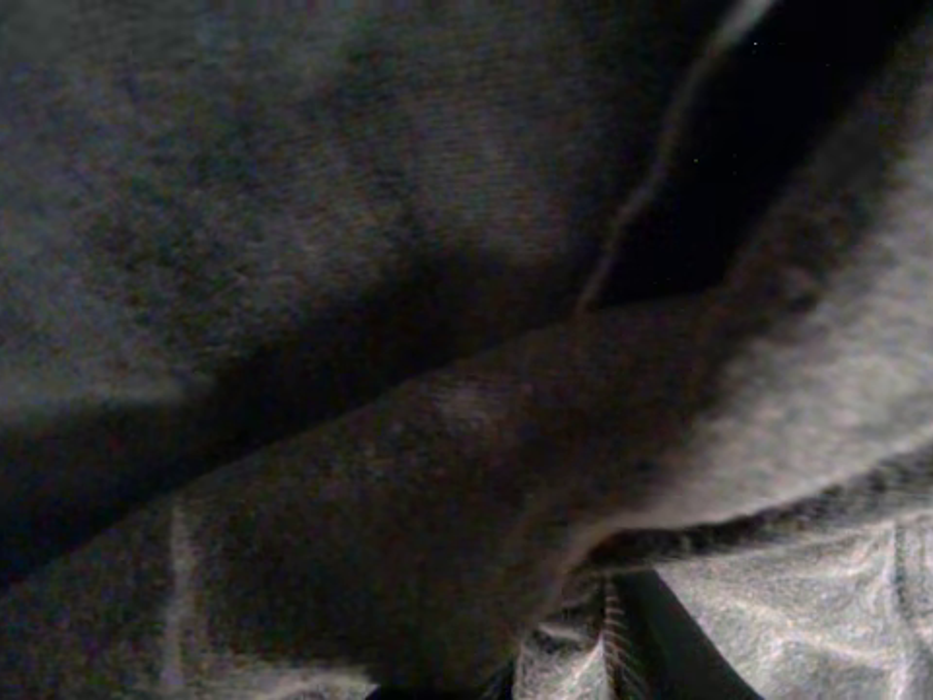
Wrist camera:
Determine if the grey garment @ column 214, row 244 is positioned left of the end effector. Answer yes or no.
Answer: Yes
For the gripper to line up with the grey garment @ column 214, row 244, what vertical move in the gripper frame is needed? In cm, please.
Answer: Up: 5.3 cm
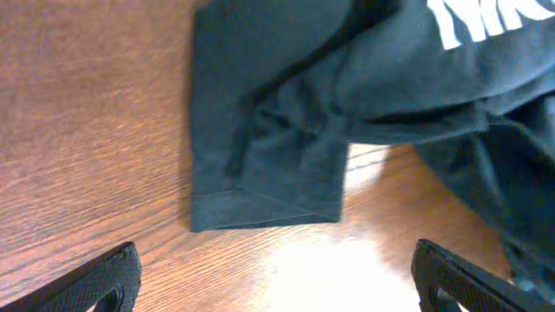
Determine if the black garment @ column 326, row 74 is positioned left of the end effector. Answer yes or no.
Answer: No
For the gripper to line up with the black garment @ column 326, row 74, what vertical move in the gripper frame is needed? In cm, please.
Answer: Up: 3.8 cm
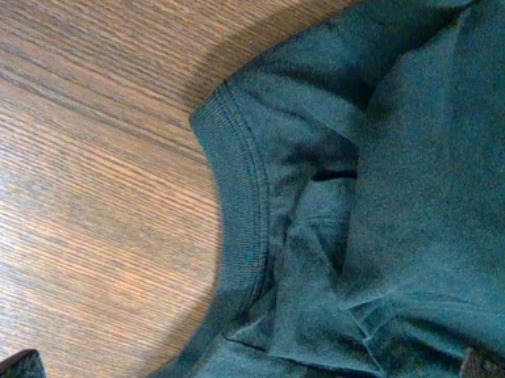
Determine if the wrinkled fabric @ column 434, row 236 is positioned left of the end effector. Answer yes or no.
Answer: No
